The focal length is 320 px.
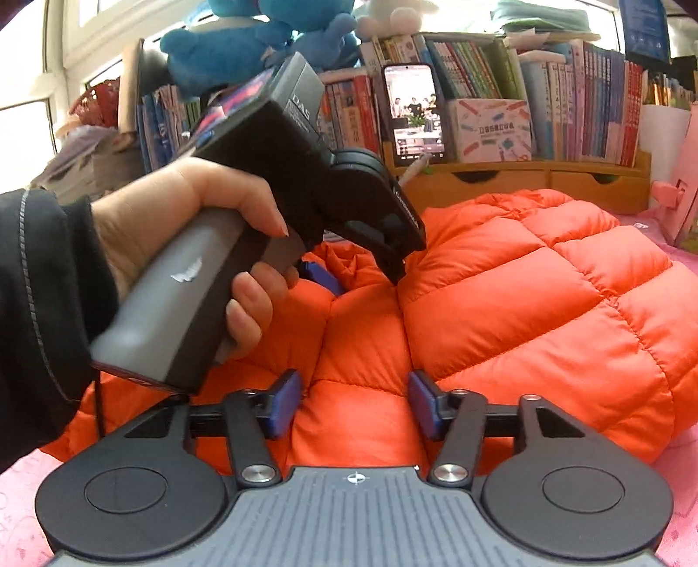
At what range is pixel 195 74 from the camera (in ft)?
1.15

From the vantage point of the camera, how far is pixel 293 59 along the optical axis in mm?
134

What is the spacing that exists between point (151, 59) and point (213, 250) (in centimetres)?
48.9

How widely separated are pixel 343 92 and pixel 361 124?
5.5 centimetres

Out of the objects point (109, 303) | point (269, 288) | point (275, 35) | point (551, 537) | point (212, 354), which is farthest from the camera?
point (275, 35)

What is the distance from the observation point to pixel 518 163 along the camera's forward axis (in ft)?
1.31

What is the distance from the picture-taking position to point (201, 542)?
37mm

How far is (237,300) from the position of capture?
0.408 ft

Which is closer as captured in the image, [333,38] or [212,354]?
[212,354]

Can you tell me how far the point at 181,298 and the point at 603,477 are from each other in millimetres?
126

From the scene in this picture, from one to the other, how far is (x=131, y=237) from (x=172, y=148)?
1.327 feet

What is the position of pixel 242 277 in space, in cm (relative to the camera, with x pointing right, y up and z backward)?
(-4.4, 0.9, -12.4)

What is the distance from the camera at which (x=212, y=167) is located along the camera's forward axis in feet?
0.36

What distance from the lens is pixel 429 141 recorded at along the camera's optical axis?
0.41 m

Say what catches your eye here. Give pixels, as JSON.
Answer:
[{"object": "trousers", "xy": [523, 305]}]

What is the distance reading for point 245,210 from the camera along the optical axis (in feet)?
0.41

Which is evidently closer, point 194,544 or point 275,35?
point 194,544

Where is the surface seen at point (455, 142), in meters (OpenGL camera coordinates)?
(0.140, 0.222, -0.410)
